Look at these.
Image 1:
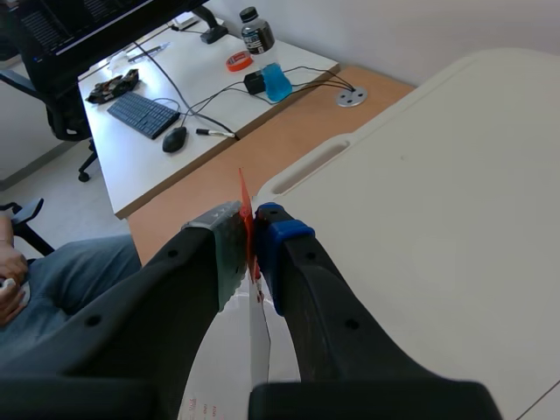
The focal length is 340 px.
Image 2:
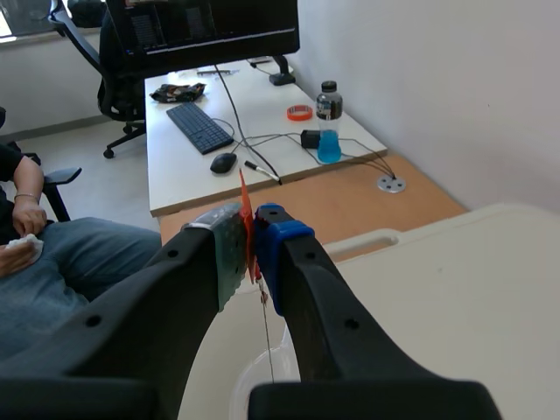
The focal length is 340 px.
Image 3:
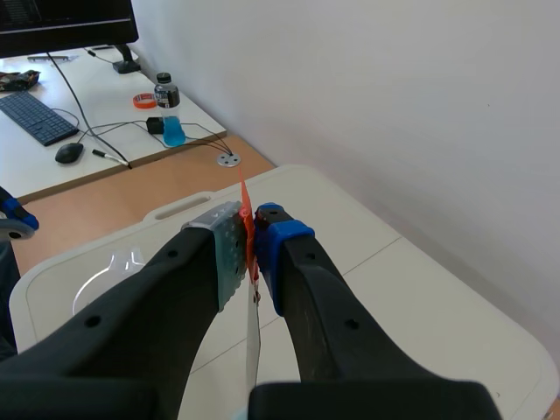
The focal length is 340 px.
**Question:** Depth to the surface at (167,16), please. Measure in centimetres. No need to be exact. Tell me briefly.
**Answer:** 124 centimetres.

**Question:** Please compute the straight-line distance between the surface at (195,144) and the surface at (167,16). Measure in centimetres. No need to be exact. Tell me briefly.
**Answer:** Roughly 53 centimetres.

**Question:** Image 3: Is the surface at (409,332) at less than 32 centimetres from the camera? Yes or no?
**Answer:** no

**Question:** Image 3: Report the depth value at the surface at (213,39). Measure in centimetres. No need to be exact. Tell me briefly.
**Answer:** 107 centimetres or so.

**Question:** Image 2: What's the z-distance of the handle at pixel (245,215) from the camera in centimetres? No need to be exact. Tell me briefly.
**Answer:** 12 centimetres, roughly.

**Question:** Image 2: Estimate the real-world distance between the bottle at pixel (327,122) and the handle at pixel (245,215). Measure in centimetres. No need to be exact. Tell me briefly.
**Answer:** 84 centimetres

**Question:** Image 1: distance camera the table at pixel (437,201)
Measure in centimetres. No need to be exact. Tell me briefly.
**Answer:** 30 centimetres or so.

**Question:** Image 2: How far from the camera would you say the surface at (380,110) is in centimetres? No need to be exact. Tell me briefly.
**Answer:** The camera is 104 centimetres from the surface at (380,110).

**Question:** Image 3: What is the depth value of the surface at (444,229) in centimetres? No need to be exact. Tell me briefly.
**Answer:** Roughly 68 centimetres.

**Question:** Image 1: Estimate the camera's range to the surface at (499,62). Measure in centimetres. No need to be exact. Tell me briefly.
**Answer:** Roughly 38 centimetres.

